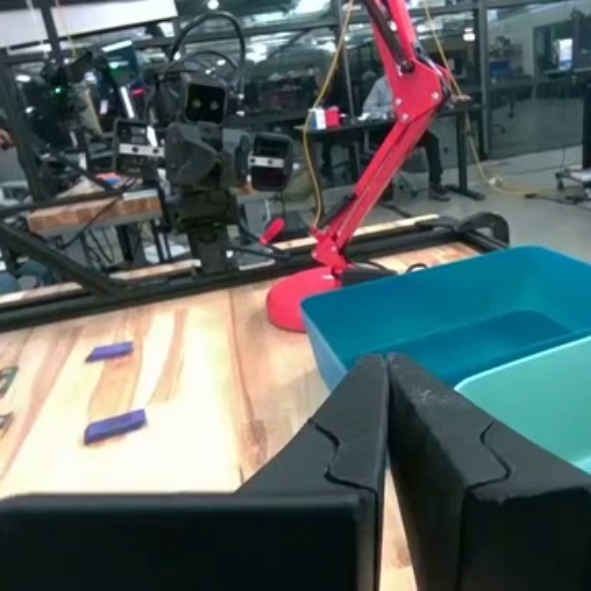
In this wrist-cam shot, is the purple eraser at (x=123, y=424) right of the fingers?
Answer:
nope
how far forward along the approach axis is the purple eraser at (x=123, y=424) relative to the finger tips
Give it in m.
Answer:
0.283 meters from the fingertips.
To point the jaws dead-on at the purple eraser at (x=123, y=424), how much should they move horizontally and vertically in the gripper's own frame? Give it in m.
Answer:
You'd move 0.192 meters to the left and 0.201 meters down.
